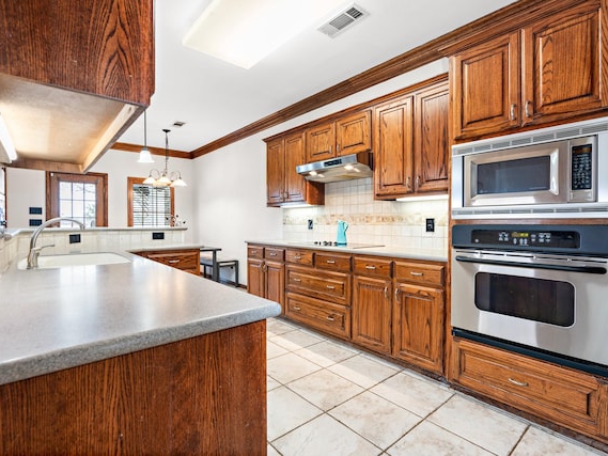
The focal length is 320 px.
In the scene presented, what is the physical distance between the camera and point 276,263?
3777 mm

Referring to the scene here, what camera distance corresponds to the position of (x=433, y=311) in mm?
2391

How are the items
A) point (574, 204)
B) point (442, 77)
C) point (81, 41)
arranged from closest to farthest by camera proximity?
1. point (81, 41)
2. point (574, 204)
3. point (442, 77)

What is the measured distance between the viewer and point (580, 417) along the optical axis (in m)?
1.75

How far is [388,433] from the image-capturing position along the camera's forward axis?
1836 mm

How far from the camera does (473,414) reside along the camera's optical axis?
6.59ft

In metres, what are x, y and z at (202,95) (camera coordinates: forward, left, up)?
(3.86, 1.22, 1.59)

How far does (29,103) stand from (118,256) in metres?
1.84

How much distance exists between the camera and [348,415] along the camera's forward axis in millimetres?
1986

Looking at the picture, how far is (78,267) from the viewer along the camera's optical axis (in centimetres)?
176

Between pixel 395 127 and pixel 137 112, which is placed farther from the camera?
pixel 395 127

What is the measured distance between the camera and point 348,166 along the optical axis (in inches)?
122

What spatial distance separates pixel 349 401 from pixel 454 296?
99cm

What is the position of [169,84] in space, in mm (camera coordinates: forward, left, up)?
(3539, 1492, 1584)

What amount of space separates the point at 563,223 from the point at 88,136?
234 cm

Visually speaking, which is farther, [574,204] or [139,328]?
[574,204]

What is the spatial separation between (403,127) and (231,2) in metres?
1.64

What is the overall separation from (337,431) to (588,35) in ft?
8.29

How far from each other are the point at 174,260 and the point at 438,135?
2769 millimetres

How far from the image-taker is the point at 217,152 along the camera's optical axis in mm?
6106

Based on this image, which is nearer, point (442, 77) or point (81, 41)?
point (81, 41)

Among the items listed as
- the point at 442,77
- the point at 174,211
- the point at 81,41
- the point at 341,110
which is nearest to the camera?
the point at 81,41

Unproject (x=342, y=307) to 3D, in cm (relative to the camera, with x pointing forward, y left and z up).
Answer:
(304, -36, -74)
